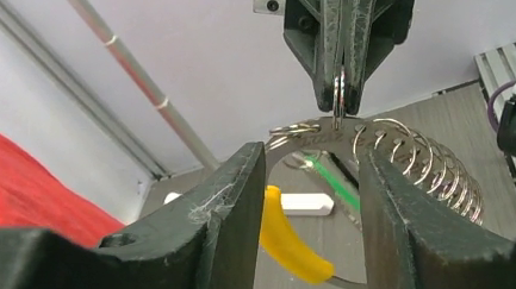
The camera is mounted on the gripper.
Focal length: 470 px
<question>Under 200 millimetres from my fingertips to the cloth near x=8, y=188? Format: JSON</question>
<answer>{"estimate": false}</answer>
